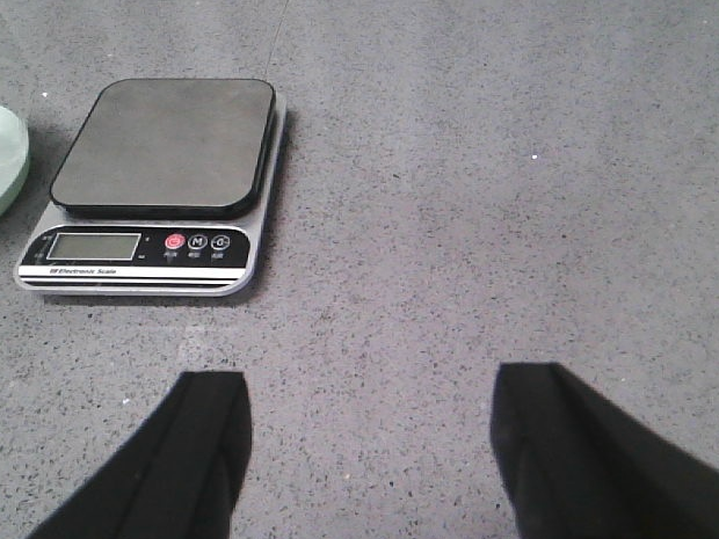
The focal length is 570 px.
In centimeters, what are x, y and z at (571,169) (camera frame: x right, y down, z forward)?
(15.8, -7.5, 42.7)

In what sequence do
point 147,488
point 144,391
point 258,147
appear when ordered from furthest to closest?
point 258,147, point 144,391, point 147,488

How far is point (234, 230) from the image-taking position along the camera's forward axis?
367mm

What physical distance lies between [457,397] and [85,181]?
0.903 ft

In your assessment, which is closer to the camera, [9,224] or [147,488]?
[147,488]

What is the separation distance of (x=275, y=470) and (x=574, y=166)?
304 mm

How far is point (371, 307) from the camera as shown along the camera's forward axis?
0.353 metres

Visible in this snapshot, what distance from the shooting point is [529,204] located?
40.6 cm

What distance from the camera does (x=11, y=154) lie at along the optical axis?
0.434m

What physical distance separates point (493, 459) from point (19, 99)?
0.489 m

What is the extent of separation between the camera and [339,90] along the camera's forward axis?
0.499 m

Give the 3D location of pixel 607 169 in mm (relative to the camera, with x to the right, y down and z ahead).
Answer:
(184, -74, 426)

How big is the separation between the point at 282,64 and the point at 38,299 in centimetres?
29.7

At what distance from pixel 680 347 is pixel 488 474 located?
0.456 feet

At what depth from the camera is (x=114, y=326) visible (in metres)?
0.351

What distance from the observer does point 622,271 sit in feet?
1.204

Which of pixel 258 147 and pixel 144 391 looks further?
pixel 258 147

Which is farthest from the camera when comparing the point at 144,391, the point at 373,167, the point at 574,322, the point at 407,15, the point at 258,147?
the point at 407,15

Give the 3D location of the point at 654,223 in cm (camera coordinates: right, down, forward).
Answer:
(20.1, -3.2, 39.2)

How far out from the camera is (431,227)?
39.4cm

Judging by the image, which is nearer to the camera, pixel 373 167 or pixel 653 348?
pixel 653 348

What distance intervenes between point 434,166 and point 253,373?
0.210 metres

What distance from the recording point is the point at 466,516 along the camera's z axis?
27.8 centimetres
